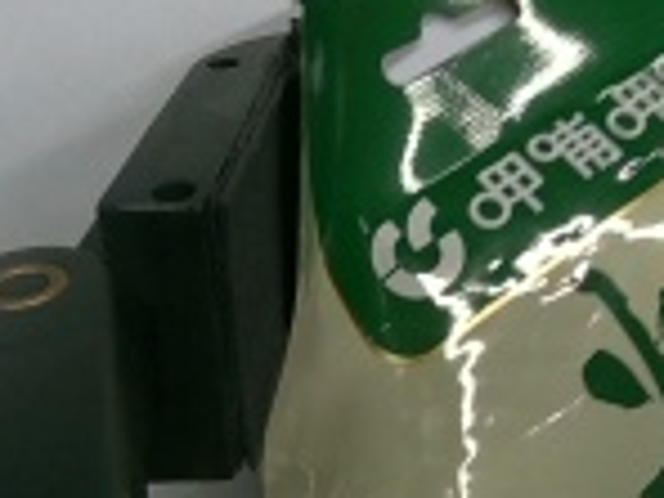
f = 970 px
**Question:** In this image, which is closer: the spot at pixel 87,271 or the spot at pixel 361,181? Tell me briefly.
**Answer:** Going with the spot at pixel 87,271.

**Question:** How far does the camera sit from the green-and-cream seasoning packet @ 518,293? Tell me briefly.
**Answer:** 0.119 meters.

**Question:** what depth is the spot at pixel 616,38 at
Tell me briefly.
**Answer:** Close to 0.135 meters.

**Question:** Compute the depth of the spot at pixel 244,482 in camera coordinates. Tell me briefly.
**Answer:** Approximately 0.111 meters.

**Question:** How much distance separates the camera from the spot at pixel 482,477? Tell me briefly.
**Answer:** The spot at pixel 482,477 sits about 0.112 meters away.

**Question:** Estimate the true distance between the spot at pixel 401,38 and the green-and-cream seasoning packet @ 518,293. Tell me briefly.
**Answer:** I get 0.040 meters.

